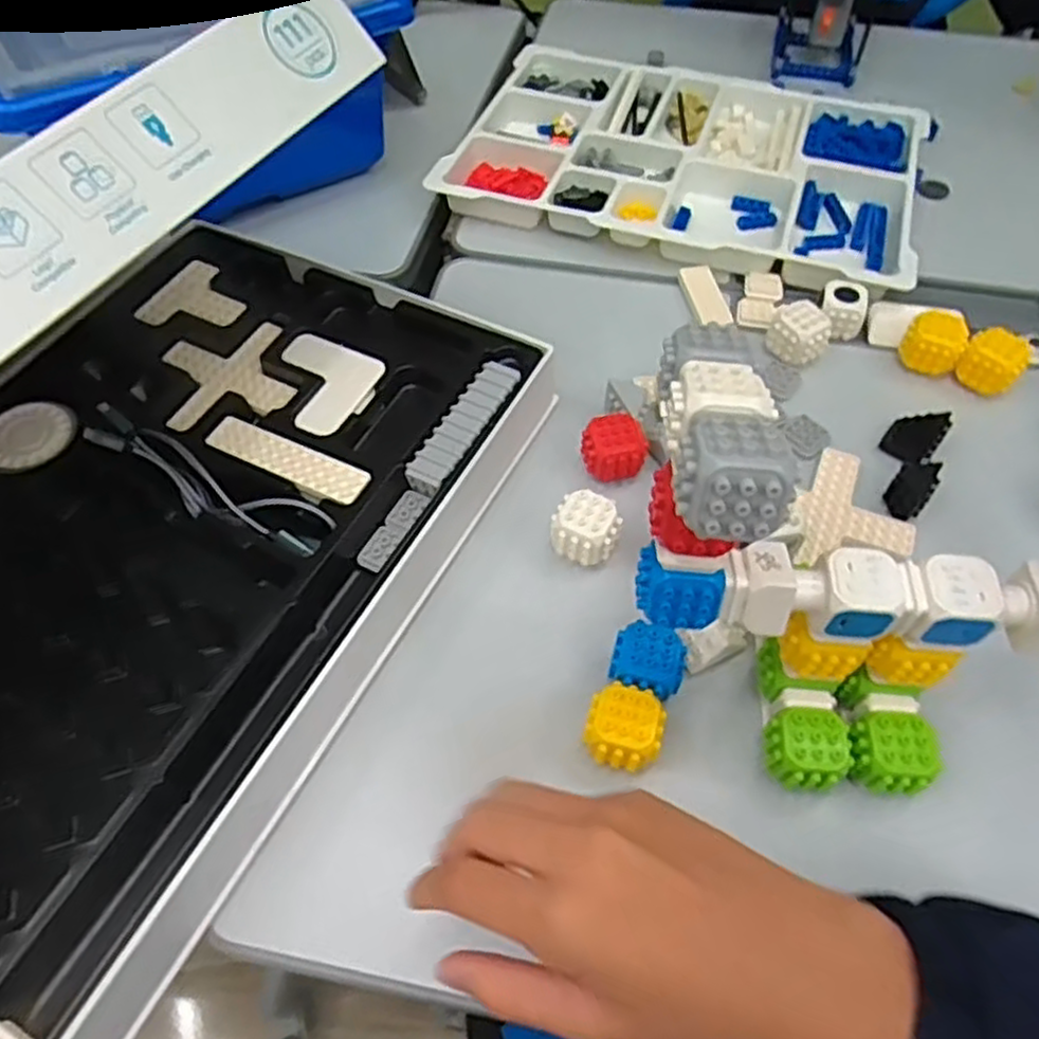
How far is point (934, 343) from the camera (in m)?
0.52
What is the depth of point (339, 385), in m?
0.48
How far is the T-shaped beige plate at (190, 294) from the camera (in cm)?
52.4
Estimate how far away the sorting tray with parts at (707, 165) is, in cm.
67.3
